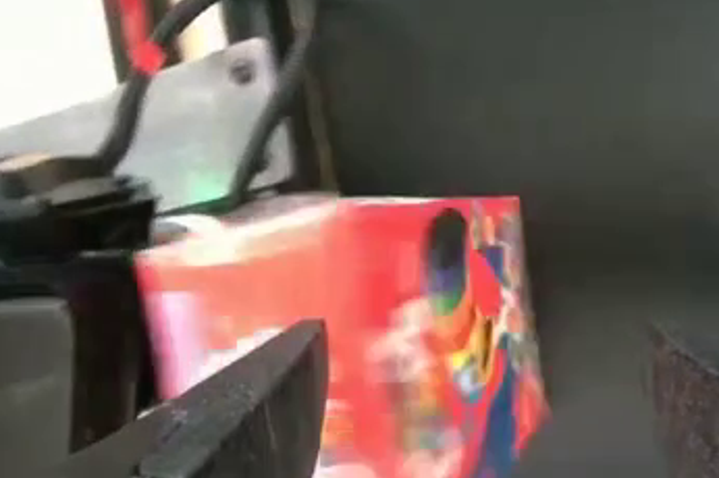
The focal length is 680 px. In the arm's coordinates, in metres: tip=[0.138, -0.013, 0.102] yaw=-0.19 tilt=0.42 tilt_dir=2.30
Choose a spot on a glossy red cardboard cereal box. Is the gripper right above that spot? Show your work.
Glossy red cardboard cereal box: at (377, 368)
Where the gripper would land: (577, 257)
Error right in the picture ≈ -0.024 m
Error up in the picture ≈ -0.009 m
Picture right, in the arm's axes = (cos(yaw), sin(yaw)) = (cos(-0.19), sin(-0.19)) = (0.982, -0.189)
Picture up, in the arm's axes = (-sin(yaw), cos(yaw)) = (0.189, 0.982)
Move = error right × picture right + error up × picture up = -0.024 × (0.982, -0.189) + (-0.009) × (0.189, 0.982) = (-0.025, -0.004) m
New position = tip + move = (0.138, -0.013) + (-0.025, -0.004) = (0.113, -0.017) m
Length of the move = √((-0.025)² + (-0.004)²) = 0.025 m
Lined up (within 0.02 m)? 0.025 ≥ 0.02, so no
